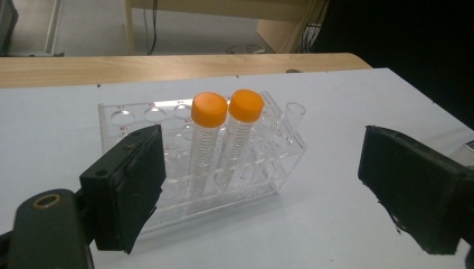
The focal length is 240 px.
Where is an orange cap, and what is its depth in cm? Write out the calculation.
Pixel: (209, 103)
Edge pixels: (191, 109), (226, 109)
Span in the image = 226 - 191 = 35 px
Physical span ~ 2.0 cm
Distance = focal length * physical span / span in the image = 240 * 2.0 / 35 = 13.7 cm
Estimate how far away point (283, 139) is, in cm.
20.9
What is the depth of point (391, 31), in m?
1.082
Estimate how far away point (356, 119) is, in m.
0.386
